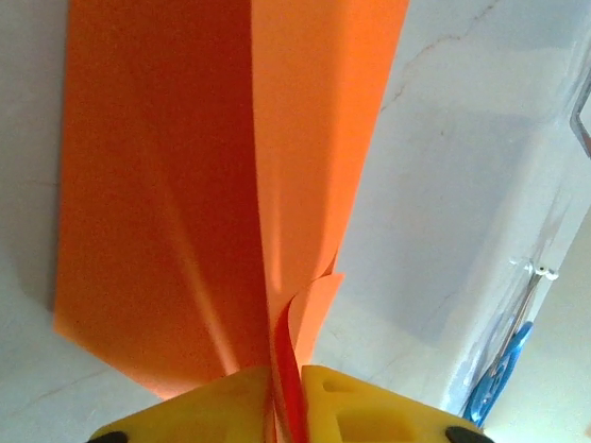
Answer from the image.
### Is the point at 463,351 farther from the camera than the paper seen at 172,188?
Yes.

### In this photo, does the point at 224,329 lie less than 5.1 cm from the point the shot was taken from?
No.

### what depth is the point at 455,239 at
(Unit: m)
0.240 m.

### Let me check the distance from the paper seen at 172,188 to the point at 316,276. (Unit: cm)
6.8 cm.

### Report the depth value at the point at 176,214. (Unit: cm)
9.0 cm.

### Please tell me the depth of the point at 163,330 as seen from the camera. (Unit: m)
0.099 m.

